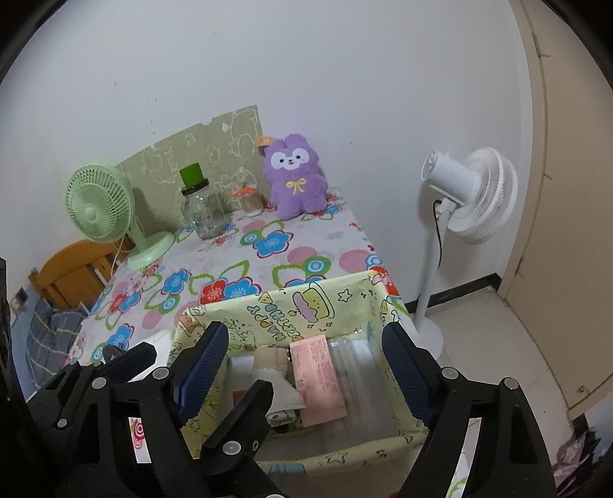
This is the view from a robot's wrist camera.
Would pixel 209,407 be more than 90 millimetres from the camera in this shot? yes
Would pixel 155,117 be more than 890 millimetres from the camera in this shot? no
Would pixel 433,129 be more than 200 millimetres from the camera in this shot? yes
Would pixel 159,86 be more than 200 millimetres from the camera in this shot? yes
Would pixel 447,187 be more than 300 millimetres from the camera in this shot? yes
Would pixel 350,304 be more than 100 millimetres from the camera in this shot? yes
